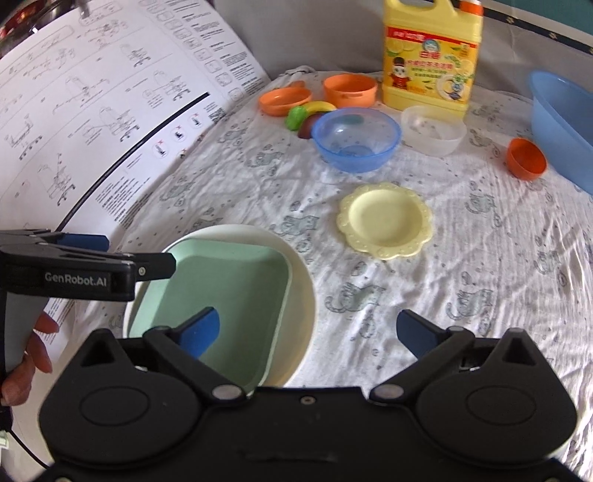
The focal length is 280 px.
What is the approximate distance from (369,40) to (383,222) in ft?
1.450

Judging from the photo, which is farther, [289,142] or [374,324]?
[289,142]

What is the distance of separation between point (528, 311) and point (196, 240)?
34.4 cm

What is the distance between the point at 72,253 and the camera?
11.1 centimetres

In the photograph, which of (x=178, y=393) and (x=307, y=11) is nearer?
(x=178, y=393)

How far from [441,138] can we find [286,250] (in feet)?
0.948

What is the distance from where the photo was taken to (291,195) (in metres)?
0.313

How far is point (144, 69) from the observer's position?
38.9 cm

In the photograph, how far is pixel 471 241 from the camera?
252 millimetres

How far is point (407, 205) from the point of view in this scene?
28.1 centimetres

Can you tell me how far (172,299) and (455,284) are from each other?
0.273m

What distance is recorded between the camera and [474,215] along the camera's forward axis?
27.1 centimetres

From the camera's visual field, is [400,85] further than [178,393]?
Yes

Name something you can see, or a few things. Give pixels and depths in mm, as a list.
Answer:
- green square plate (222,293): 243 mm
- cream round plate (300,297): 220 mm
- yellow scalloped plate (386,221): 276 mm
- blue bowl (356,139): 362 mm

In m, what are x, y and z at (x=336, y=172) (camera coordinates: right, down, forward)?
(0.036, -0.088, 0.328)

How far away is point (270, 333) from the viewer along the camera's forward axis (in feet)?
0.680

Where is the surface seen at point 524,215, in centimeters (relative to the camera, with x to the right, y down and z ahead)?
(26.7, -3.6, 26.1)

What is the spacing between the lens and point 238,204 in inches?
12.44
